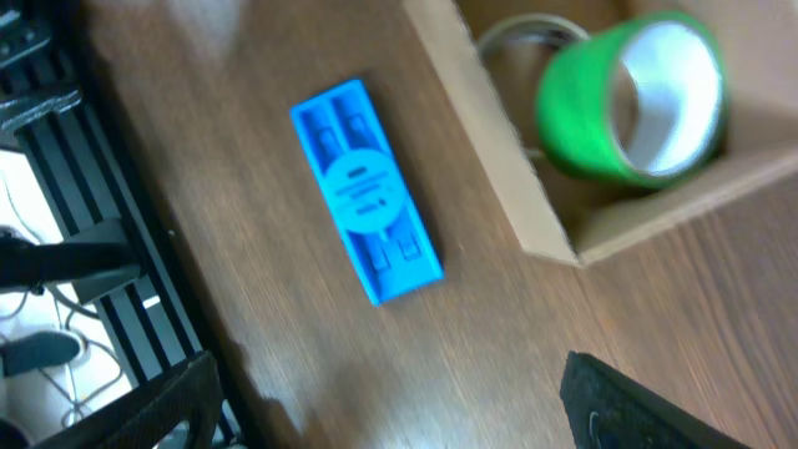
> If you crop this photo a little at a time from the bottom edge, which of the blue magnetic whiteboard duster or the green tape roll gets cut off first?
The blue magnetic whiteboard duster
> After mirroring the image top-to-bottom, which would appear higher, the green tape roll or the blue magnetic whiteboard duster?
The blue magnetic whiteboard duster
> On a mirror-reversed display of this view, which side of the blue magnetic whiteboard duster would the green tape roll show up on, left or right?
Left
> After mirroring the image horizontally, which of the two has the larger x coordinate, the green tape roll or the blue magnetic whiteboard duster?
The blue magnetic whiteboard duster
